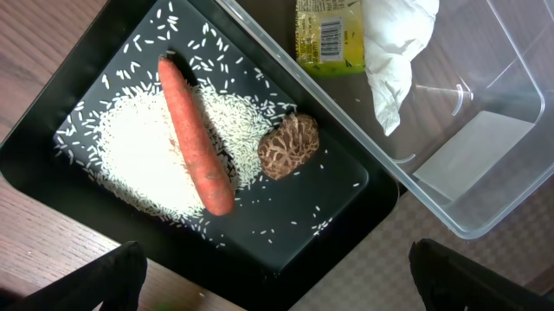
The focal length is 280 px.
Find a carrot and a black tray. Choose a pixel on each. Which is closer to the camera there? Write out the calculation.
Carrot: at (209, 175), depth ≈ 22.9 cm
Black tray: at (260, 273), depth ≈ 30.9 cm
Compare the depths: 22.9 < 30.9
Closer: carrot
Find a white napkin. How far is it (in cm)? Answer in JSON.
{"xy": [399, 20], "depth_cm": 21.8}
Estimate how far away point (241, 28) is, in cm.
20.9
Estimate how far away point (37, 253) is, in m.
0.26
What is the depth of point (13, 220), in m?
0.24
